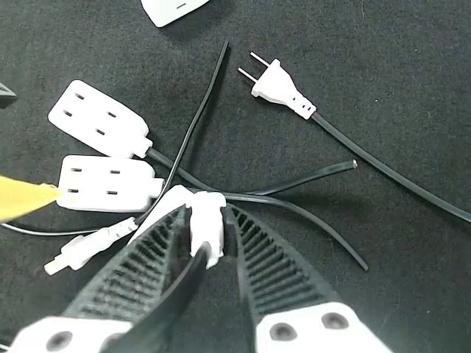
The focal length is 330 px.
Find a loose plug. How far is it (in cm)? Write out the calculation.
Pixel: (277, 87)
Edge pixels: (263, 98), (290, 77)
Size in the image = sqrt((290 - 263)**2 + (98 - 77)**2) = 34 px
Actual size ~ 2.0 cm
Depth = focal length * actual size / size in the image = 330 * 2.0 / 34 = 19.4 cm
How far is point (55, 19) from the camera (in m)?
0.226
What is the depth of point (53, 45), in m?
0.222
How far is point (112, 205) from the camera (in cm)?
18.0
